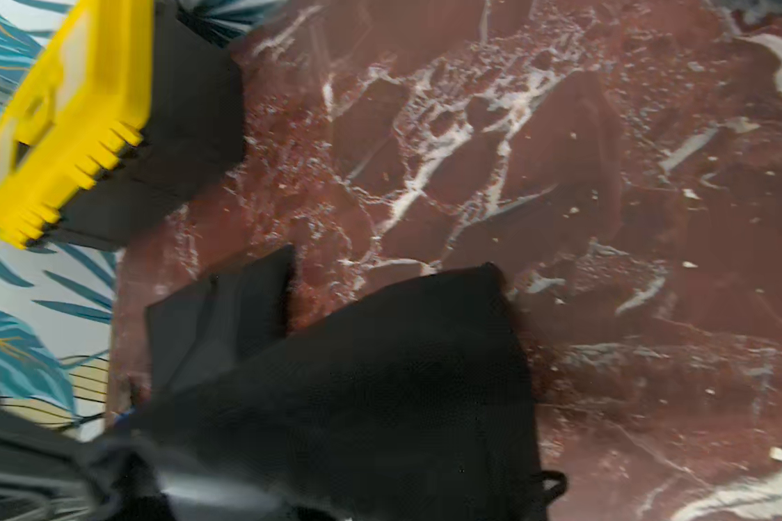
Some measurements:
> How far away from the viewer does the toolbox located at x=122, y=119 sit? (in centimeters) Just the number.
45.5
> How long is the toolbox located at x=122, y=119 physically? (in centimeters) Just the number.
33.4
